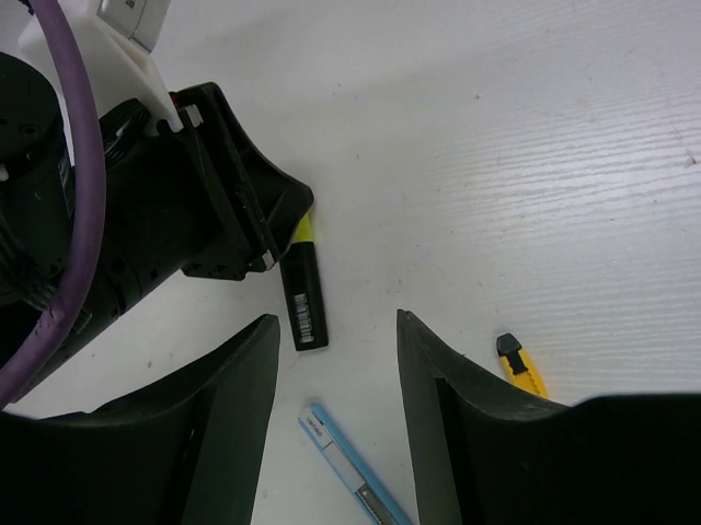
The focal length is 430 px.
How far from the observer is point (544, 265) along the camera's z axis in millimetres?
248

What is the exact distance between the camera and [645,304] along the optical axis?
22.7 cm

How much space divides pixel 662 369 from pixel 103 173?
26.6cm

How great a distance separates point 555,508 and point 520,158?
0.250m

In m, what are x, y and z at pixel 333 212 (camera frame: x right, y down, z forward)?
(-0.013, -0.037, 0.305)

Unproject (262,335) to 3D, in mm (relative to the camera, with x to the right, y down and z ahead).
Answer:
(-25, 19, 121)

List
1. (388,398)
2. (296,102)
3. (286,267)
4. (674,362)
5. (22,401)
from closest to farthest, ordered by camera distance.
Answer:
(674,362)
(388,398)
(286,267)
(296,102)
(22,401)

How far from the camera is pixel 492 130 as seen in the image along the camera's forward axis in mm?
268

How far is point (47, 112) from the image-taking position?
11.7 centimetres

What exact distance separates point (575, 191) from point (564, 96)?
0.058 m

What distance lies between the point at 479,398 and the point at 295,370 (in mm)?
243

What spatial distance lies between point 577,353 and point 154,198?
229mm

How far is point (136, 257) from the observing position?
0.177 meters

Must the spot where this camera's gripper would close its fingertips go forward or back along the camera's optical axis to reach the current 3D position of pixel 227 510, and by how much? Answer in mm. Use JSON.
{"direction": "back", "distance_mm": 62}

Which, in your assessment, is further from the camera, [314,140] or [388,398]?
[314,140]

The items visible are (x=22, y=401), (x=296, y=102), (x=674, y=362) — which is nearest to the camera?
(x=674, y=362)

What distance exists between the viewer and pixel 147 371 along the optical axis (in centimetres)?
35.8

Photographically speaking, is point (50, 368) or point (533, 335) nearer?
point (50, 368)

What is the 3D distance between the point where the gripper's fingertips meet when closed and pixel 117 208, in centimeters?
10.1

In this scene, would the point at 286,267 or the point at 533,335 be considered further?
the point at 286,267

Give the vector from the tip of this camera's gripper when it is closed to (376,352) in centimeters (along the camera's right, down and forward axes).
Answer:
(2.1, 3.8, 13.3)

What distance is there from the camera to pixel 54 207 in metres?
0.124

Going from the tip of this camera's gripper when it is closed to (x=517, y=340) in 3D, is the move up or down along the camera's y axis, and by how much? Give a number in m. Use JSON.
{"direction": "down", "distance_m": 0.023}

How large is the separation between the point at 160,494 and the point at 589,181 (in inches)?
10.12

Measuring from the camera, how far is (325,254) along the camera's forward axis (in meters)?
0.304

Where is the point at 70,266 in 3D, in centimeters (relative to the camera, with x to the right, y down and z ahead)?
(-8.7, 0.0, 13.2)

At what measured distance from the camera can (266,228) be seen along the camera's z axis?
0.230m
